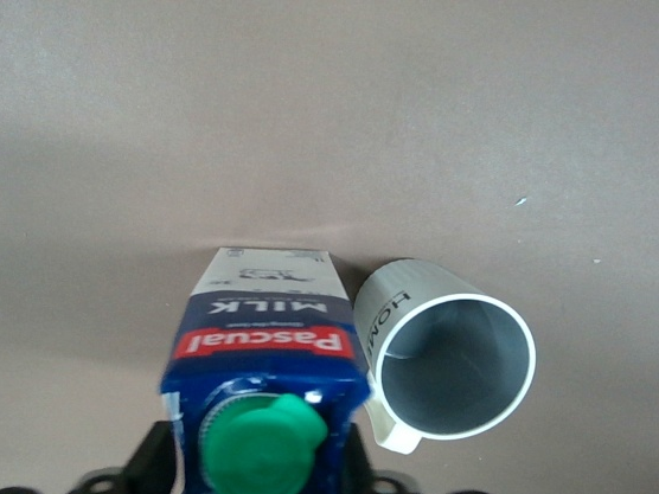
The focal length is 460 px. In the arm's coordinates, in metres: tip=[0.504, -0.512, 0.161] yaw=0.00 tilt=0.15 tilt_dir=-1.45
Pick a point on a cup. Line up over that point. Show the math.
Cup: pixel (449, 350)
Where the gripper would land: (254, 463)
Offset right in the image ≈ 0.123 m
Offset up in the image ≈ -0.015 m, ignoring height (the point only appears above the landing spot because of the viewpoint)
Image right, in the arm's axes = (cos(yaw), sin(yaw)) = (cos(0.00), sin(0.00)) = (1.000, 0.000)
Image up, in the arm's axes = (-sin(yaw), cos(yaw)) = (0.000, 1.000)
Move = offset right * image right + offset up * image up = 0.123 * (1.000, 0.000) + (-0.015) * (0.000, 1.000) = (0.123, -0.015) m
Goal = tip + move = (0.504, -0.512) + (0.123, -0.015) = (0.627, -0.527) m
Length of the move = sqrt(0.123^2 + (-0.015)^2) = 0.124 m
Lined up before the move (within 0.02 m)? 0.124 >= 0.02, so no
